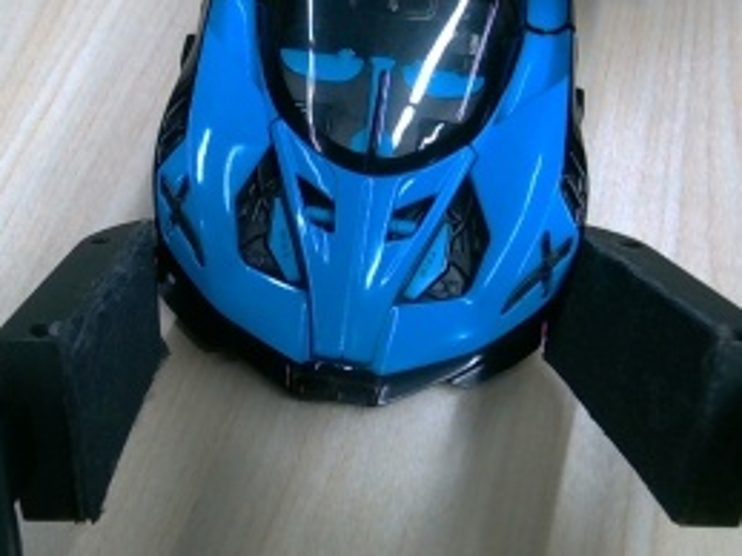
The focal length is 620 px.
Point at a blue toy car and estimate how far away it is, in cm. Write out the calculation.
Pixel: (371, 170)
Edge pixels: (159, 140), (580, 140)
Apparent size = 580 - 159 = 421 px
True size ≈ 5.8 cm
Distance from the camera = focal length * true size / apparent size = 620 * 5.8 / 421 = 8.5 cm
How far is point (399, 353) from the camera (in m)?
0.082
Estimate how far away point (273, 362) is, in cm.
8.4
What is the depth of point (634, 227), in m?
0.118
